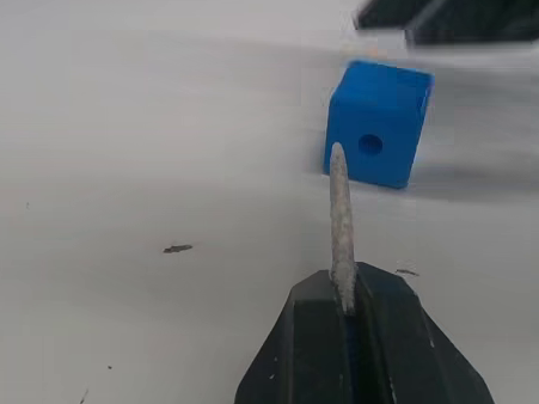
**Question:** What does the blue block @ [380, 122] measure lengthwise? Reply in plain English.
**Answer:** That's around 4.0 centimeters.

